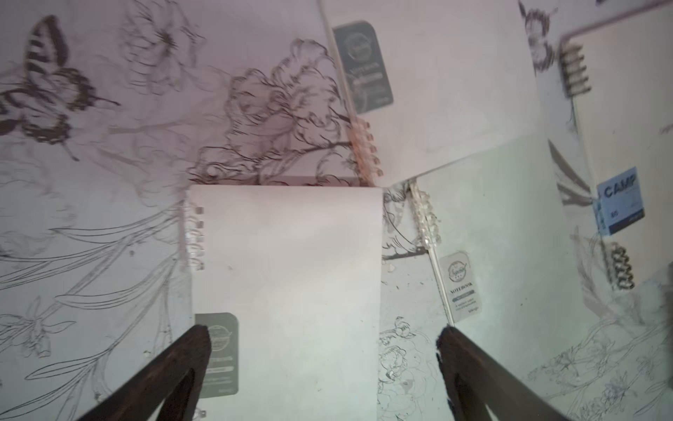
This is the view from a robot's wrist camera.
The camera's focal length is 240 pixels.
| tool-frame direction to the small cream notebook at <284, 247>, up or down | Down |
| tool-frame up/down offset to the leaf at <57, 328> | 54mm down |
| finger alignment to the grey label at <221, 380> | 81mm left, 109mm down |
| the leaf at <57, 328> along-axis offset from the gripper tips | 46mm |
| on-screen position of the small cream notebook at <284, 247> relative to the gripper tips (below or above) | Above |
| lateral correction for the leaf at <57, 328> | Left |
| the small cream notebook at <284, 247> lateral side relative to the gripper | Left |
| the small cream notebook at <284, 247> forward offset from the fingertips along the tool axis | 93mm |
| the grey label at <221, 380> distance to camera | 184mm |
